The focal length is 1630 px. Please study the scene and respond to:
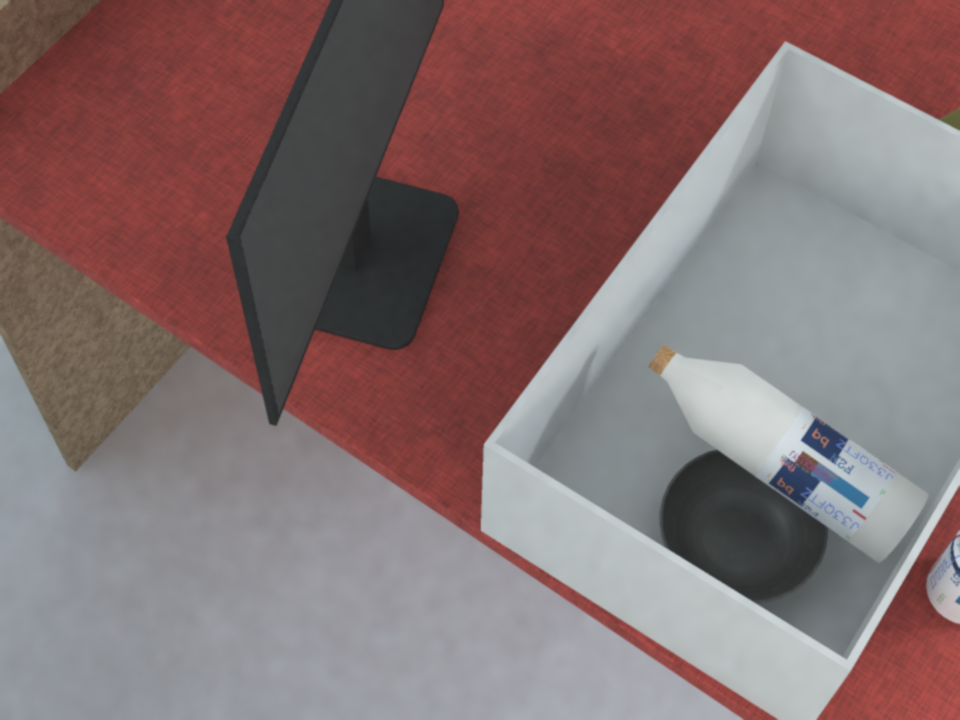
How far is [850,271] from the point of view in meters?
1.926

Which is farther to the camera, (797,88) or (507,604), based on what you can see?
(507,604)

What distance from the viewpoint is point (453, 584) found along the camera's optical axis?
8.842 feet

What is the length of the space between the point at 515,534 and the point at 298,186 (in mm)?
448

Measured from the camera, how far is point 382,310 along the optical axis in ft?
6.183

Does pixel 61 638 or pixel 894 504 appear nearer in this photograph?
pixel 894 504

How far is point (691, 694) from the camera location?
2613 millimetres

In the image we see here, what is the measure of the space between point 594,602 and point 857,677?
0.930 ft

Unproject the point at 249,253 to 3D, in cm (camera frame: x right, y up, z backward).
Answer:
(-20.1, 9.3, -141.8)

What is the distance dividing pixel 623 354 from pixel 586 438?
116mm

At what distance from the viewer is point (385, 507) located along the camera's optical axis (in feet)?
9.049

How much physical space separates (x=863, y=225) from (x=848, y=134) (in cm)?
14.4

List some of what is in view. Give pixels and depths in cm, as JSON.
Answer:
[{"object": "monitor", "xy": [331, 205], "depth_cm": 166.2}]

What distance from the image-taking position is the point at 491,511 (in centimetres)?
170.3

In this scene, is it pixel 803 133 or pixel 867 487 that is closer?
pixel 867 487

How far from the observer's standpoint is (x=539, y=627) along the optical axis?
2.662 m

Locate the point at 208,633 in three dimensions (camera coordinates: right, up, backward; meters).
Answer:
(-0.442, -0.445, -2.650)

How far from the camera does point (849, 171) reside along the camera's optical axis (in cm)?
190.7
